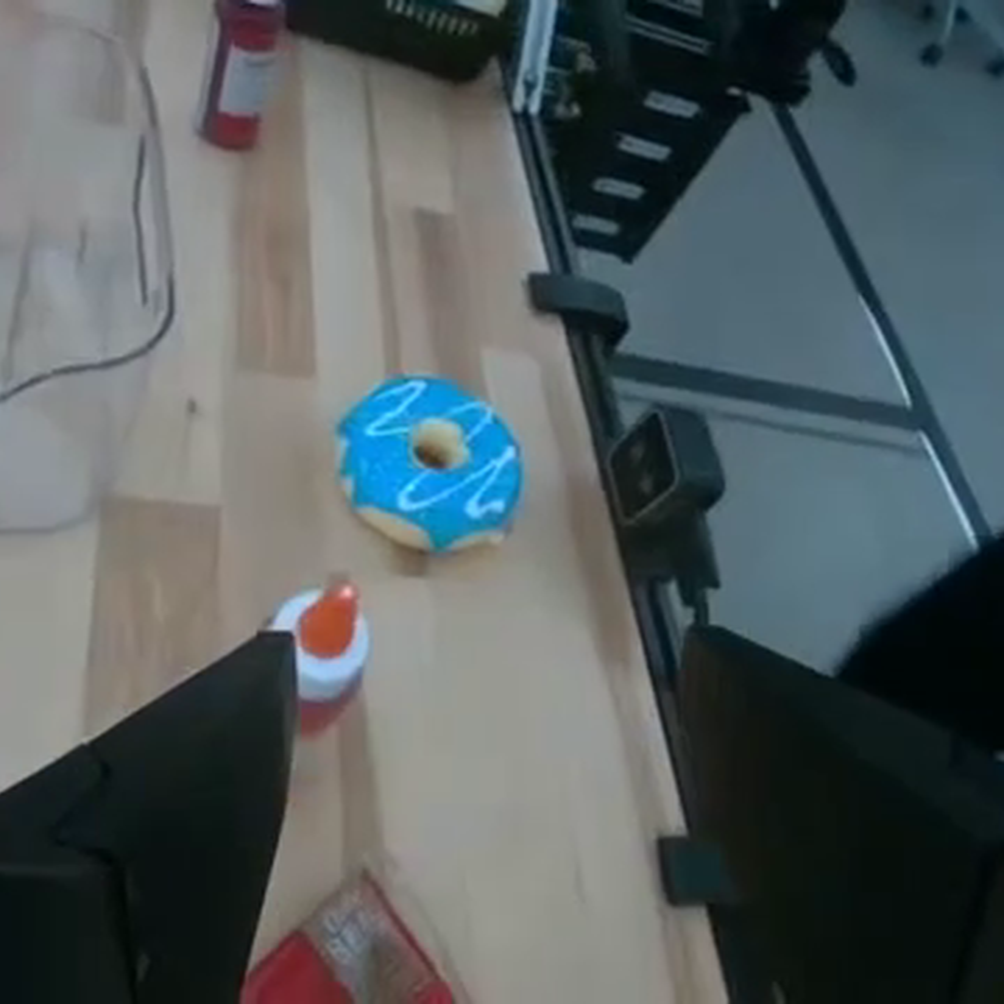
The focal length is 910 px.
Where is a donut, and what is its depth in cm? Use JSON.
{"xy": [428, 447], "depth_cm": 40.2}
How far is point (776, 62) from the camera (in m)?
0.726
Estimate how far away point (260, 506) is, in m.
0.378
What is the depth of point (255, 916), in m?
0.089
